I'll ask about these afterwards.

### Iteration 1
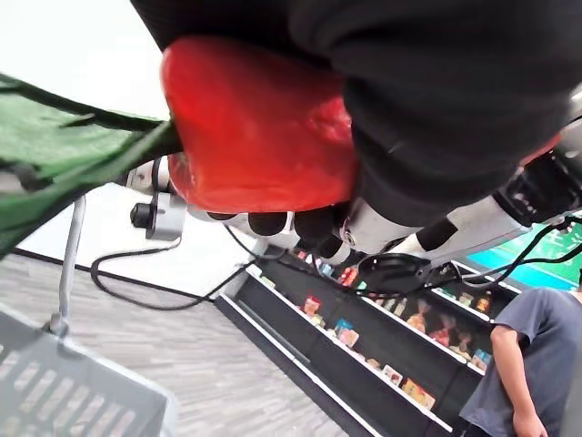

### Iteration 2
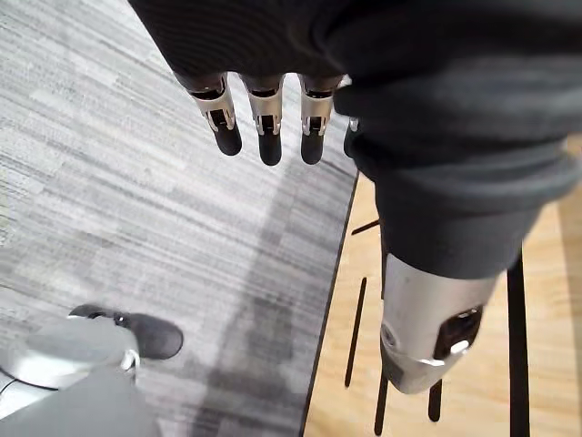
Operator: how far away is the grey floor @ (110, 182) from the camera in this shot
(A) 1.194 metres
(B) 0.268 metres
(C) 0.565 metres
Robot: (C)
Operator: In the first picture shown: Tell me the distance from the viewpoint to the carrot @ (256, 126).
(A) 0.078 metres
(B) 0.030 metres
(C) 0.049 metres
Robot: (A)
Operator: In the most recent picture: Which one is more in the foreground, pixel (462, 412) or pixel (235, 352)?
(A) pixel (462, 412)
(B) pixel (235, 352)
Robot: (A)
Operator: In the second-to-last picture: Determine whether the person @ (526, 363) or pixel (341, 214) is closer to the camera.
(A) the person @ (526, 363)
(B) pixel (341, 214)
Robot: (B)
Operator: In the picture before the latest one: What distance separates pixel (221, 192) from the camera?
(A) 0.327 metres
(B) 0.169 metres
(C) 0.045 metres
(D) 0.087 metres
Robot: (D)
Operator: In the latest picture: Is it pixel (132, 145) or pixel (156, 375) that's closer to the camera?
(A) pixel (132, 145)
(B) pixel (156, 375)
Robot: (B)
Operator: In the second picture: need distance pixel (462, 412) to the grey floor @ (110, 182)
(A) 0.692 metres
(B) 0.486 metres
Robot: (A)
